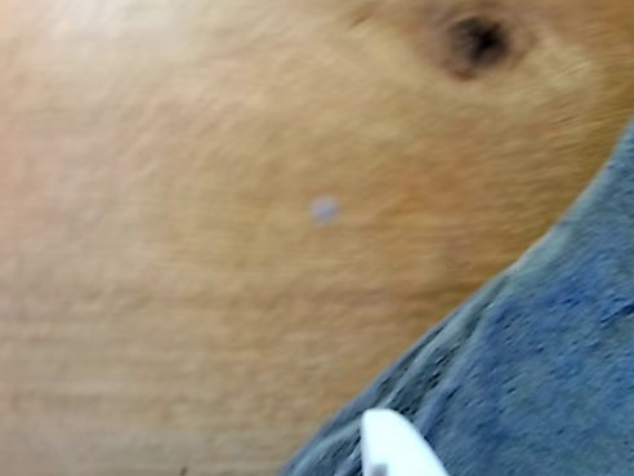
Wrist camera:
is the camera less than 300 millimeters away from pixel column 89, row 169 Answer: Yes
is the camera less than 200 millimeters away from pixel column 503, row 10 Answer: Yes
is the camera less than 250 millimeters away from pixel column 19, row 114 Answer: Yes
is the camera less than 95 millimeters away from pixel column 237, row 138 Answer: No
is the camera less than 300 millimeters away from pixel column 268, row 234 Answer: Yes
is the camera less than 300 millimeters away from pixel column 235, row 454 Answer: Yes
